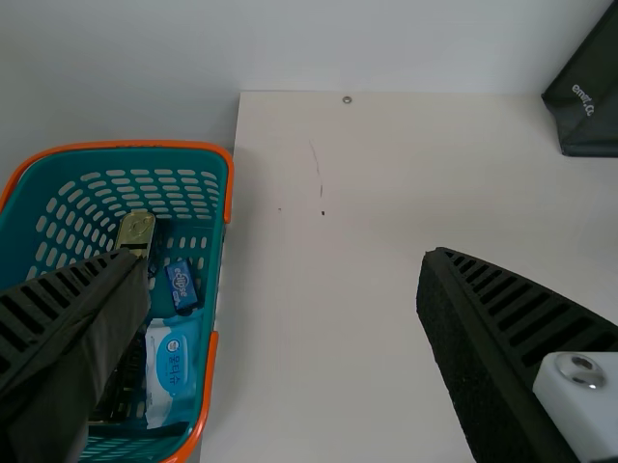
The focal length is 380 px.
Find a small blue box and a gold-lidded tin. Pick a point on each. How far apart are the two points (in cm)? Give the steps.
Small blue box: pixel (181, 285), depth ≈ 57.1 cm
Gold-lidded tin: pixel (138, 229), depth ≈ 58.8 cm
Difference in the image plane ≈ 11.3 cm
Depth difference = 58.8 - 57.1 = 1.7 cm
Total distance = √(difference in the image plane² + depth difference²) = √(11.3² + 1.7²) = 11.4 cm
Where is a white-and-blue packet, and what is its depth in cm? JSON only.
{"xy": [171, 370], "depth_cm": 48.7}
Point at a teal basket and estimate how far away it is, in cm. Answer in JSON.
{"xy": [213, 280], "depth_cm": 40.6}
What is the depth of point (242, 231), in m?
0.489
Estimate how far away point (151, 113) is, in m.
0.629
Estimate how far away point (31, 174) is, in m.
0.459
